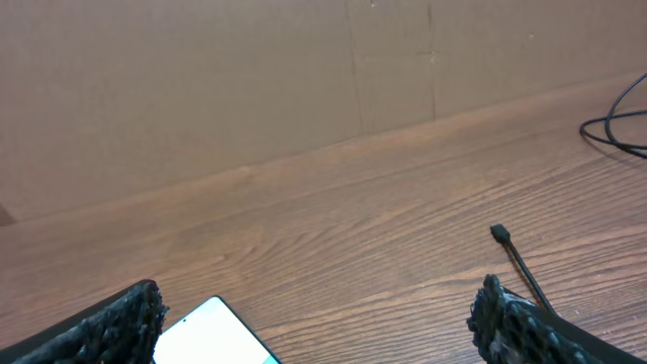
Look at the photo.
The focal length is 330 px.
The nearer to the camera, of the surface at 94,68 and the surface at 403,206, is the surface at 403,206.
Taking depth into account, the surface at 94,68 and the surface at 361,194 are 46.6 centimeters apart.
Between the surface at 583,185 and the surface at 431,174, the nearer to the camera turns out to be the surface at 583,185.
